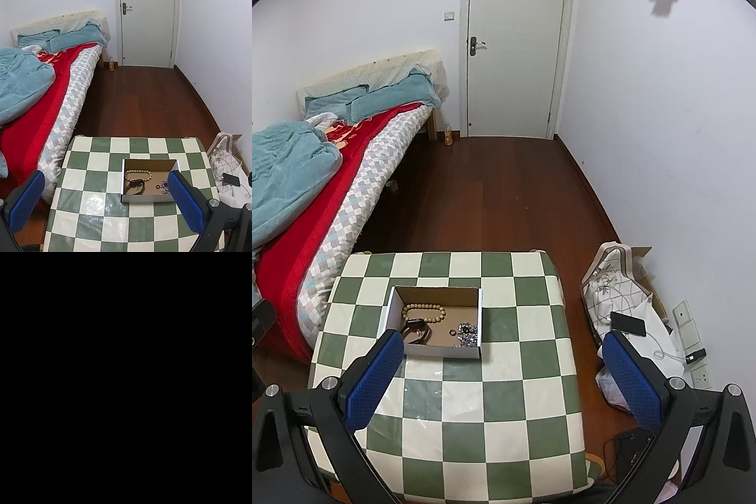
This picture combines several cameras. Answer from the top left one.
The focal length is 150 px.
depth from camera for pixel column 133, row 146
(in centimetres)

Roughly 58.9 cm

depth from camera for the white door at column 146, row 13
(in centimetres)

Roughly 170.2 cm

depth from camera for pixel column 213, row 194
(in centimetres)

Roughly 43.9 cm

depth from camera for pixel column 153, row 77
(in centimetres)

Roughly 205.3 cm

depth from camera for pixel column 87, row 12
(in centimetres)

Roughly 161.7 cm

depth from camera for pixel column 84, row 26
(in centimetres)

Roughly 171.0 cm

